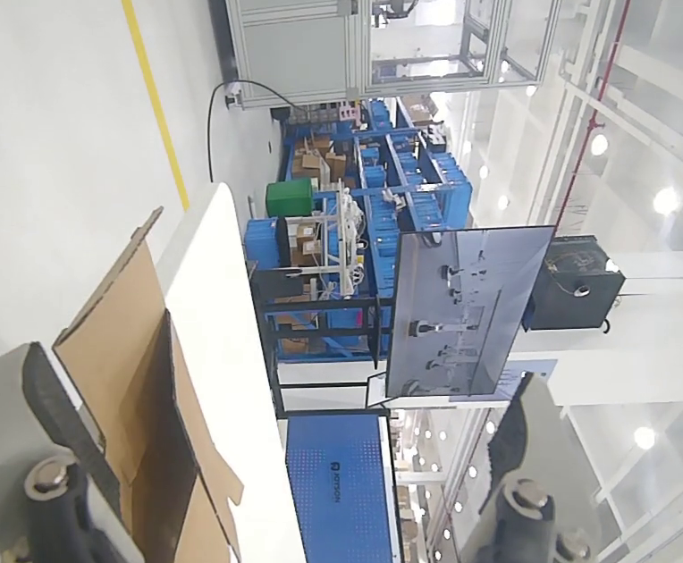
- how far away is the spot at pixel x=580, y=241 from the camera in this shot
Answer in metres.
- 3.836 metres
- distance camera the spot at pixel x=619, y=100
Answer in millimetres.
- 5652 millimetres
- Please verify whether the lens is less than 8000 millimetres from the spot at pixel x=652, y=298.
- yes
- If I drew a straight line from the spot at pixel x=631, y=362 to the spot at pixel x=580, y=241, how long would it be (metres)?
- 1.110 metres
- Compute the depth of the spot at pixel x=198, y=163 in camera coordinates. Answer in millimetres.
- 2284 millimetres
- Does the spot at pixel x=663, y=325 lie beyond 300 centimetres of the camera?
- yes
